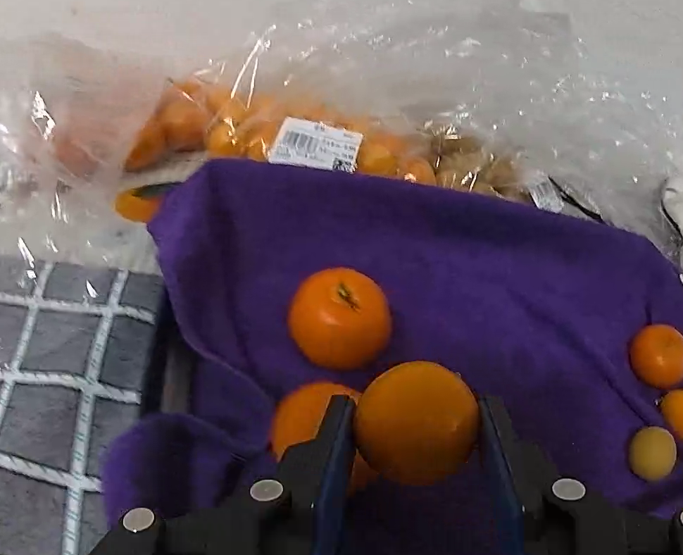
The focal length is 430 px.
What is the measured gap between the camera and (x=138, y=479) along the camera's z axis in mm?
104

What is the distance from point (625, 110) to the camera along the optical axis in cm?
31.3

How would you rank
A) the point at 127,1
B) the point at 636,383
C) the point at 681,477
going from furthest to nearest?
1. the point at 127,1
2. the point at 636,383
3. the point at 681,477

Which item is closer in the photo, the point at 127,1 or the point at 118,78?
the point at 118,78

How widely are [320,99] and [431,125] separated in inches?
3.55

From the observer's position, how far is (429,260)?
25.0cm

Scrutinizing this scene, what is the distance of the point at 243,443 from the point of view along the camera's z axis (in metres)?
0.141

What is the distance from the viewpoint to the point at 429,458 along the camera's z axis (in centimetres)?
9.8

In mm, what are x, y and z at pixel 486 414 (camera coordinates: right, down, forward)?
(36, 35, 100)

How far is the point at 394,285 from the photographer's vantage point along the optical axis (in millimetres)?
230

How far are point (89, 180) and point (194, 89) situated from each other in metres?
0.131

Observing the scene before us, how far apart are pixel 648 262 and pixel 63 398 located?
14.68 inches

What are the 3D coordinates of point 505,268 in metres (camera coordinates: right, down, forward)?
(0.103, -0.006, 0.259)

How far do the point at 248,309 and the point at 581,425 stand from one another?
172 mm

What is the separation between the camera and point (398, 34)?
0.979ft

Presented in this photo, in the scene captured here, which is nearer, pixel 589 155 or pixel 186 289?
pixel 186 289

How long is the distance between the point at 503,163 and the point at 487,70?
0.300ft

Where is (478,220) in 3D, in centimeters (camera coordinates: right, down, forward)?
(8.4, -3.6, 25.6)

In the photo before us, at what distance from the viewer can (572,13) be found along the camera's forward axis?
0.311m

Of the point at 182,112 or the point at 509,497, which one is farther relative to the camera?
the point at 182,112

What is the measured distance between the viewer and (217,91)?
29.1 centimetres

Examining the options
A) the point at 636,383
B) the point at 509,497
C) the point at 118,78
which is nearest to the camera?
the point at 509,497

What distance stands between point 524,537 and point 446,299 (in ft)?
0.568
